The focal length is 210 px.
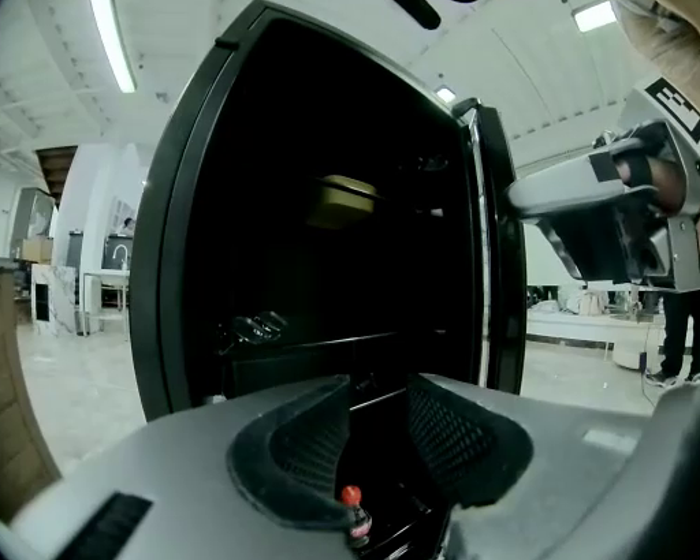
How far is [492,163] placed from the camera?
0.24 metres

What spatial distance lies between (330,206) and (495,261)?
0.875 feet

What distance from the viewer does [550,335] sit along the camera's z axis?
1.82 metres

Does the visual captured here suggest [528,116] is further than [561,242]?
Yes

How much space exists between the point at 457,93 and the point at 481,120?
8.093 ft

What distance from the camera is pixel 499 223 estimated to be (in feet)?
0.77

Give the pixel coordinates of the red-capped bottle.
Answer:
[358,512]

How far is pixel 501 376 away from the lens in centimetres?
22.7

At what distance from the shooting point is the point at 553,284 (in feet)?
6.47

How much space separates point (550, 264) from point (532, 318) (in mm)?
800

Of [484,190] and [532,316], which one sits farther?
[532,316]

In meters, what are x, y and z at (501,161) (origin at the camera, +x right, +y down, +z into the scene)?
(0.224, -0.181, 0.235)

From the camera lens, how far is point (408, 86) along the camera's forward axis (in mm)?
209

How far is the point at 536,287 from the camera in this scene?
224.9 cm

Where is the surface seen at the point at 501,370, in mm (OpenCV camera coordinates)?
(203, 130, 228)

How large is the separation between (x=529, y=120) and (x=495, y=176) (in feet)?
10.34

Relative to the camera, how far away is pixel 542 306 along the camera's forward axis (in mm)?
2042

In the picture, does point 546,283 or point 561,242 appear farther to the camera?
point 546,283
